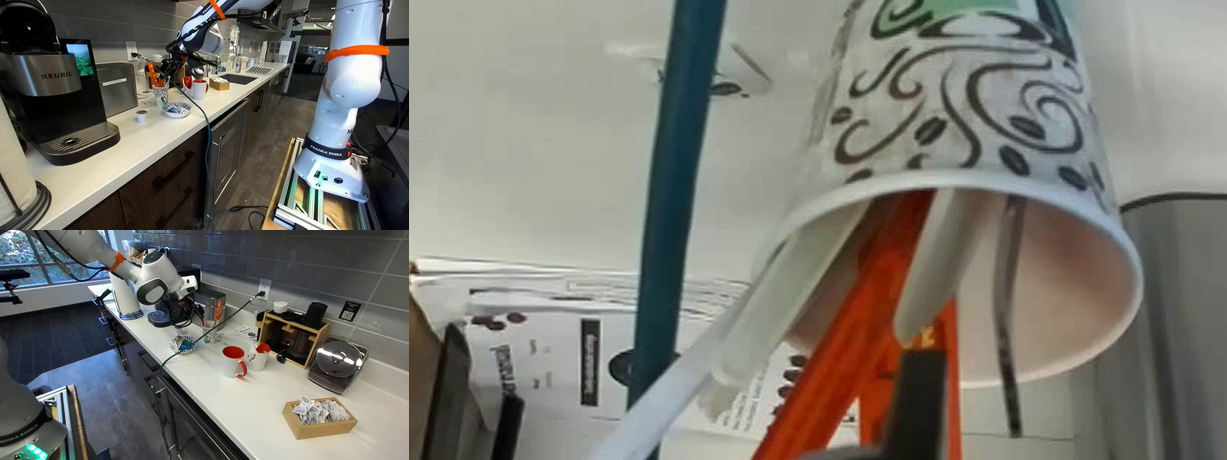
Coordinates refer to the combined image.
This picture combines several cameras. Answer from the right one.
- The patterned paper cup at (970, 86) nearer to the lens than the spot at (1157, 261)? Answer yes or no.
- yes
- How far away does the spot at (467, 122) sit from the point where this was shot?
- 380 mm
- In this picture, how far from the camera is the spot at (726, 369)?
- 224 mm
- How far is the patterned paper cup at (970, 86) from the spot at (681, 187)?
- 67 mm
- The spot at (1080, 79) is it farther from camera than the spot at (681, 187)? Answer yes or no.
- yes
- The spot at (1149, 295) is how far from the spot at (1157, 261)?
- 13 mm
- Is the spot at (1149, 295) farther from the camera than the spot at (714, 45), or is it the other way around?
- the spot at (1149, 295)
- what's the real distance the spot at (726, 369) to the spot at (467, 122)
- 194 mm
